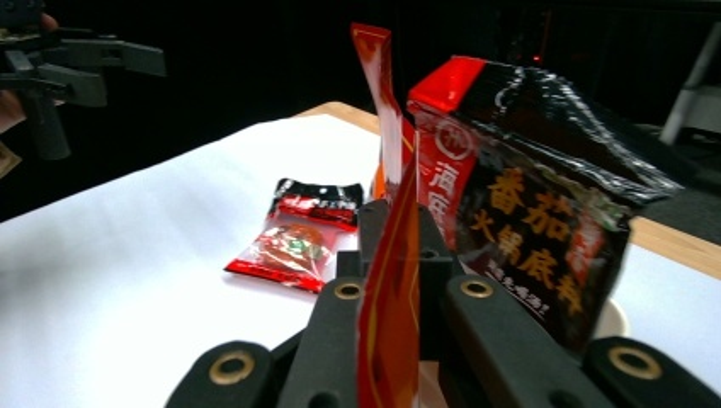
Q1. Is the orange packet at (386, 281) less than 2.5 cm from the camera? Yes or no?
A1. No

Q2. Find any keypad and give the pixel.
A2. I can't see the keypad here.

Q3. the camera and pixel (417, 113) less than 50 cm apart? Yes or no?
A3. Yes

